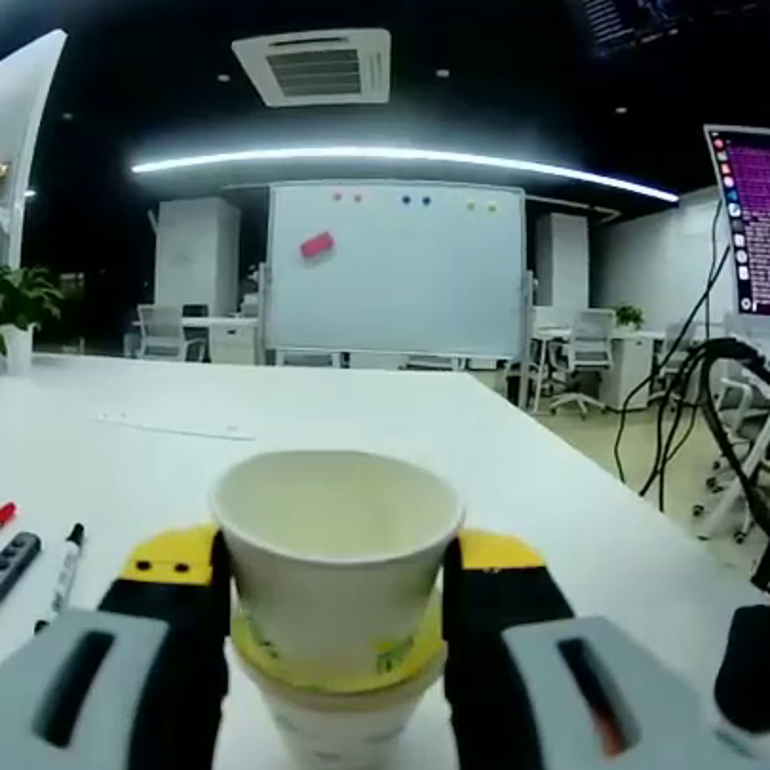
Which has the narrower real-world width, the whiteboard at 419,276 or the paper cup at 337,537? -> The paper cup
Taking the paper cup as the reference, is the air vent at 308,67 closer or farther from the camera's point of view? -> Farther
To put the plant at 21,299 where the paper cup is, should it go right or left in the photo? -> Right
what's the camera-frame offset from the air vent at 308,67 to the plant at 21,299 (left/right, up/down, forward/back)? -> Left: 67.3 cm, down: 168.0 cm, back: 135.1 cm
